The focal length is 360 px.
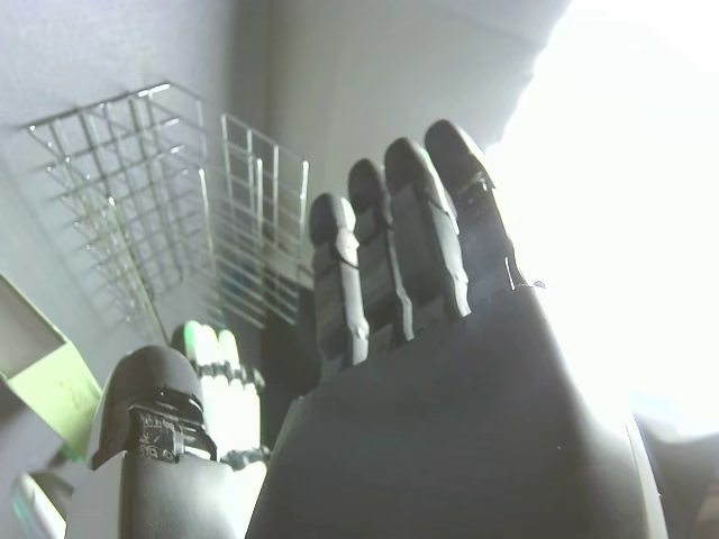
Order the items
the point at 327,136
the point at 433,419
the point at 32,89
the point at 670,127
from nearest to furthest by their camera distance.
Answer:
the point at 433,419 → the point at 32,89 → the point at 670,127 → the point at 327,136

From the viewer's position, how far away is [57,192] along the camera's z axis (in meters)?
0.271

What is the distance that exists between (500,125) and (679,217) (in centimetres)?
20.9

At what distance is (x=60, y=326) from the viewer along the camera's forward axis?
0.337m

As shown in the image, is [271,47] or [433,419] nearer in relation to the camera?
[433,419]

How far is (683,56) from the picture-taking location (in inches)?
11.17

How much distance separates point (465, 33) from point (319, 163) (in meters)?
0.219

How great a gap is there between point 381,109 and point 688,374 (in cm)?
55.5

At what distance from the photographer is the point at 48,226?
0.278 meters

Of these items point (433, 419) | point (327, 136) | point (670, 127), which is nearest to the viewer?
point (433, 419)

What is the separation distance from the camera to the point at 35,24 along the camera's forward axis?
0.206m

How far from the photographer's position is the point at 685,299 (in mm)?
436

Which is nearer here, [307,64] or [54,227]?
[54,227]

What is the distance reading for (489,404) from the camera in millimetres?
64

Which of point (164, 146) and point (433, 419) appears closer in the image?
point (433, 419)

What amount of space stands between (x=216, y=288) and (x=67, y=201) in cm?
25.1

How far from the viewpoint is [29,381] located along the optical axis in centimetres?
16.8

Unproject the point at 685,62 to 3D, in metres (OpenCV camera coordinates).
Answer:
(0.246, -0.175, 0.286)

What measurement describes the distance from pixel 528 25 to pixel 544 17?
1.3cm

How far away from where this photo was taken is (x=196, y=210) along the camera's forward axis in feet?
1.329

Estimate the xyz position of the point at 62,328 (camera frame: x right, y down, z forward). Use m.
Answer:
(-0.301, 0.046, 0.340)

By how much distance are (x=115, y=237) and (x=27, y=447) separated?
0.265 metres

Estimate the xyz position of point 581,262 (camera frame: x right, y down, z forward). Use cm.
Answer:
(24.4, -2.1, 44.2)
